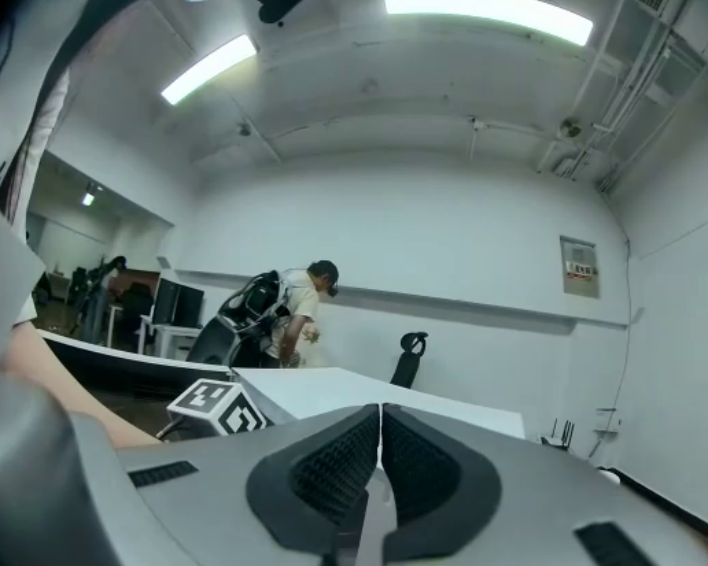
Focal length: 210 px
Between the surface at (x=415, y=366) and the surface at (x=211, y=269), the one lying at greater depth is the surface at (x=211, y=269).
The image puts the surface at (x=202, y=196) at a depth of 2.96 m.
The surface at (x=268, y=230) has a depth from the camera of 2.28 m.
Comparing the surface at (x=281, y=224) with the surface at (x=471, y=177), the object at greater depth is the surface at (x=281, y=224).
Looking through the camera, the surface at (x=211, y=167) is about 2.80 m away.
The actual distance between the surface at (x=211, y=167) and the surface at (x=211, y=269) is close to 1.73 m.
